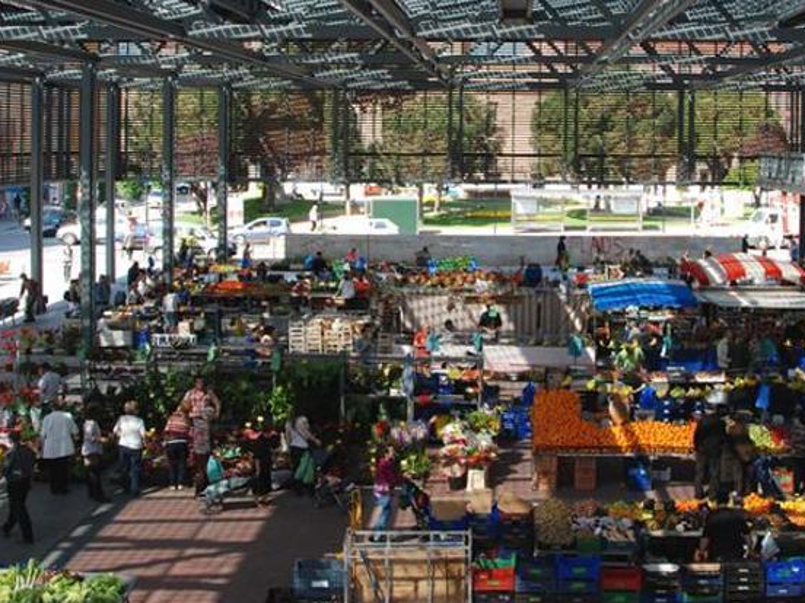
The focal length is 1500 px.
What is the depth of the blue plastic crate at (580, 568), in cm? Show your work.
Opposite edges: (555, 567), (599, 568)
Actual span ≈ 37.1 cm
Apparent span = √((599 - 555)² + (568 - 567)²) = 44 px
Depth = focal length × actual span / apparent span = 1500 × 37.1 / 44 = 1264.8 cm
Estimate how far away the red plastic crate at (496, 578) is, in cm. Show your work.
Opposite edges: (472, 579), (515, 579)
Actual span ≈ 35.7 cm
Apparent span = 515 - 472 = 43 px
Depth = focal length × actual span / apparent span = 1500 × 35.7 / 43 = 1245.3 cm
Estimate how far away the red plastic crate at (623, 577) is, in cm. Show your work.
Opposite edges: (600, 578), (642, 579)
Actual span ≈ 35.1 cm
Apparent span = √((642 - 600)² + (579 - 578)²) = 42 px
Depth = focal length × actual span / apparent span = 1500 × 35.1 / 42 = 1253.6 cm
